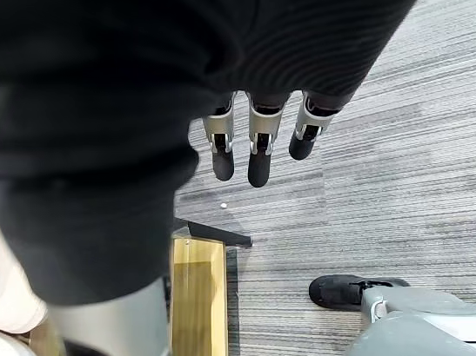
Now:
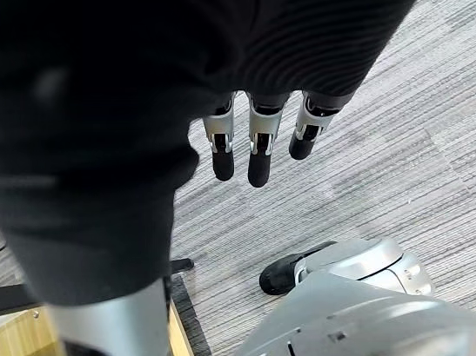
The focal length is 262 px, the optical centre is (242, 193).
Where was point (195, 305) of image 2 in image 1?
[240, 281]
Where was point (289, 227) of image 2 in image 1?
[360, 248]
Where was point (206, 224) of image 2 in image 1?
[277, 213]
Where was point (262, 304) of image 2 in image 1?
[303, 308]
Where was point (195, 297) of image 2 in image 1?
[242, 274]
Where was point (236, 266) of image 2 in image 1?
[291, 263]
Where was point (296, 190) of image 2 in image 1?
[382, 214]
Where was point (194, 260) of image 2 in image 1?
[253, 241]
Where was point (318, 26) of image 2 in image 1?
on the gripper
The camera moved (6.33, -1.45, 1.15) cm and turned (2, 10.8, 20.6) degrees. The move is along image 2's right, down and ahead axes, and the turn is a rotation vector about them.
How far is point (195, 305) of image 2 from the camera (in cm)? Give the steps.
In image 1: (240, 281)
Lens distortion: small
With the camera's turn undone = (240, 281) rotated by (-2, -10.8, -20.6) degrees = (224, 296)
Disparity in x = 224 - 195 = 29 px
Pixels from centre = 224 - 242 = -18 px
Depth = (focal length * move right - pixels from centre * move ahead) / disparity = (262 * 6.33 - (-18) * 1.15) / 29 = (1658.46 - (-20.7)) / 29 = 1679.16 / 29 = 57.9 cm
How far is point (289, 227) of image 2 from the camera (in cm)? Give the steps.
In image 1: (360, 248)
Lens distortion: small
With the camera's turn undone = (360, 248) rotated by (-2, -10.8, -20.6) degrees = (318, 219)
Disparity in x = 318 - 289 = 29 px
Pixels from centre = 318 - 242 = 76 px
Depth = (focal length * move right - pixels from centre * move ahead) / disparity = (262 * 6.33 - 76 * 1.15) / 29 = (1658.46 - 87.4) / 29 = 1571.06 / 29 = 54.2 cm
